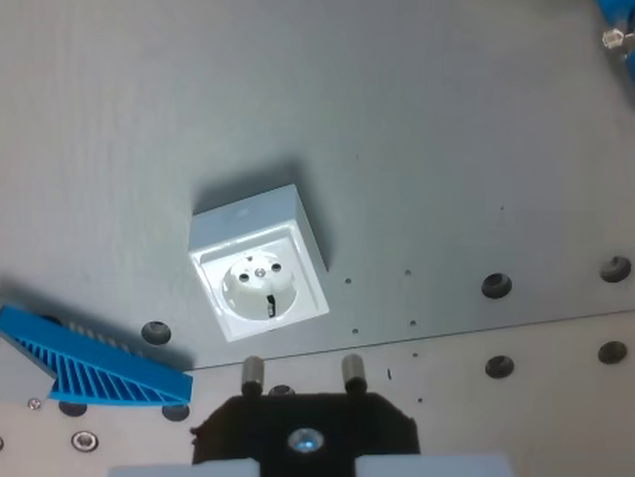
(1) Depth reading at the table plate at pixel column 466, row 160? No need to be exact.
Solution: 48 centimeters.
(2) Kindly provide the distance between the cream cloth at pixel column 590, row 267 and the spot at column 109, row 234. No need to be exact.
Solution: I don't see the cream cloth anywhere in the frame.
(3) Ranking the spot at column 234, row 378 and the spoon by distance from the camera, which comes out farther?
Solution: I can't find the spoon in this picture.
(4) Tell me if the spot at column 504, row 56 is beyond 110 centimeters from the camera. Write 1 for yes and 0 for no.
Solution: 0
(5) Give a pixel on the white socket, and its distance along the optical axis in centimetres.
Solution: column 259, row 260, 46 centimeters
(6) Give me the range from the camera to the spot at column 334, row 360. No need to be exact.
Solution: 54 centimeters.
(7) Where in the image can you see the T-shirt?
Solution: I can't spot any T-shirt.
